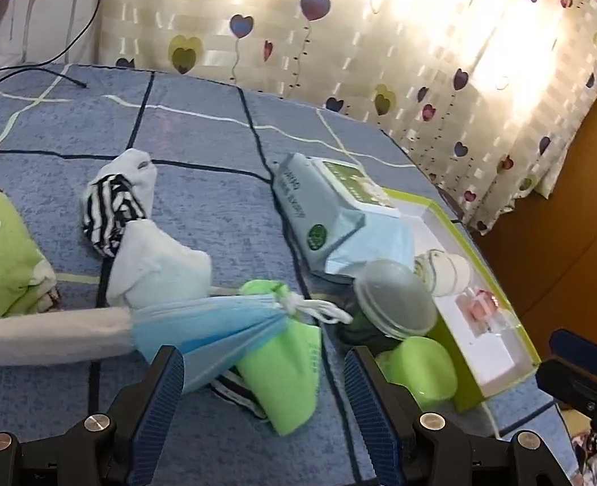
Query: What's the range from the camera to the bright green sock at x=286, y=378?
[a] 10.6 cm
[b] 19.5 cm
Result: b
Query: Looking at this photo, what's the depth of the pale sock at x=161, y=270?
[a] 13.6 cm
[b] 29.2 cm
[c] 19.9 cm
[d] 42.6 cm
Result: c
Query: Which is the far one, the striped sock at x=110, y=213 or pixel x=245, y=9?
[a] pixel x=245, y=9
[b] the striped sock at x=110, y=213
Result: a
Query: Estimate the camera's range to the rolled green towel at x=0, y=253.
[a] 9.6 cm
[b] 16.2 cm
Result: b
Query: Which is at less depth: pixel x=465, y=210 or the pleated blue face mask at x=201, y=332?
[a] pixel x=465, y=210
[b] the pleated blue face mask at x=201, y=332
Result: b
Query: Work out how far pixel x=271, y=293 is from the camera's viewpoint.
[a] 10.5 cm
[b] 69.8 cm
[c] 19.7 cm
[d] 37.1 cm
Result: c
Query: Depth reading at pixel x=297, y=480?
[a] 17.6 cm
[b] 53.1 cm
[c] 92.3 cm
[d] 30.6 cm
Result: a
